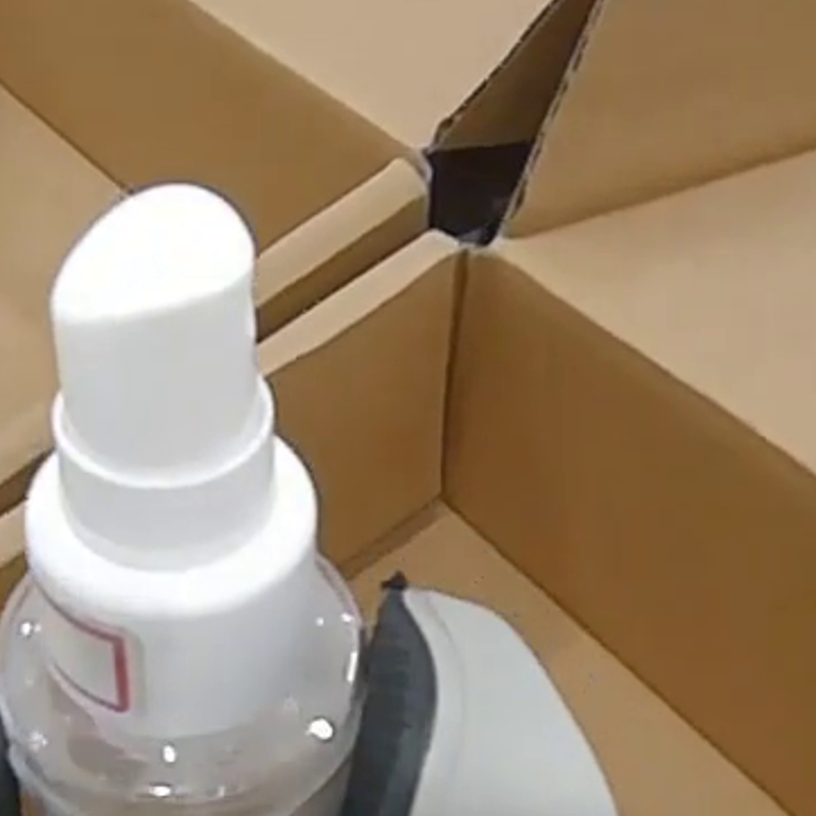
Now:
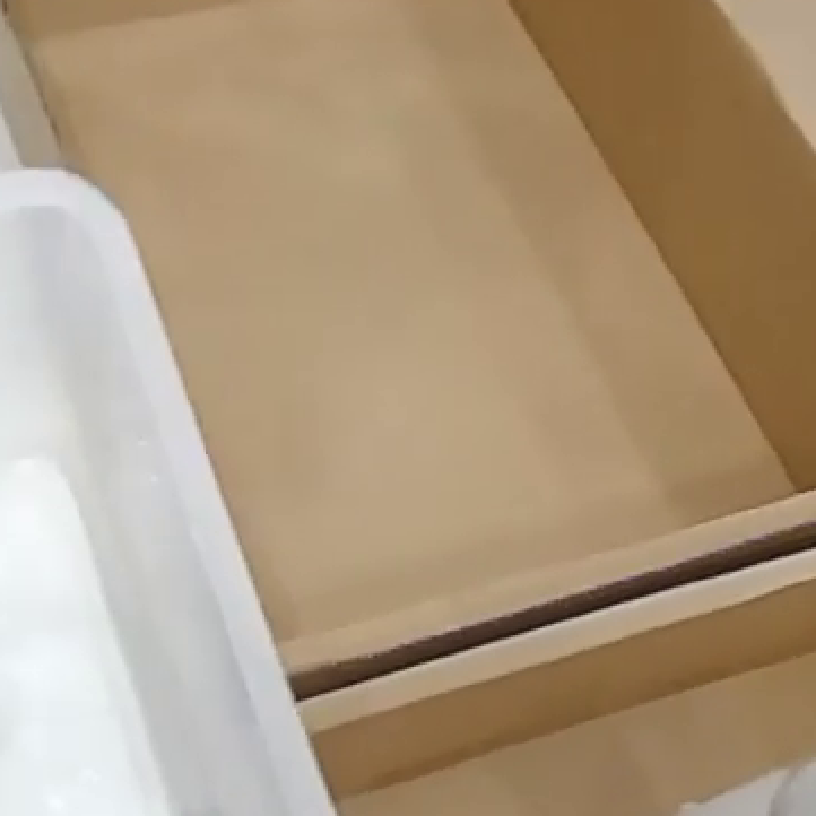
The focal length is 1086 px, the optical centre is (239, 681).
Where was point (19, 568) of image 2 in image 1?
out of view
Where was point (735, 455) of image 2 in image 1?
hidden
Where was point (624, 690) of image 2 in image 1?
hidden
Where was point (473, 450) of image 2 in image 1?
out of view
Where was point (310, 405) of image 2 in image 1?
out of view
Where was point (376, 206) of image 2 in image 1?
out of view
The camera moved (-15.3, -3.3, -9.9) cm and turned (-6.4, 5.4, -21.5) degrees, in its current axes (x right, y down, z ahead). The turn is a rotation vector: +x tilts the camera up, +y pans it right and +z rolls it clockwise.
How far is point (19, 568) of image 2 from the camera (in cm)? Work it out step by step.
In image 1: out of view, so can't triangulate
Depth by eye ≈ 30.8 cm
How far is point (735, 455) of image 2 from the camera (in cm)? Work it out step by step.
In image 1: hidden, so can't triangulate
Depth by eye ≈ 34.6 cm
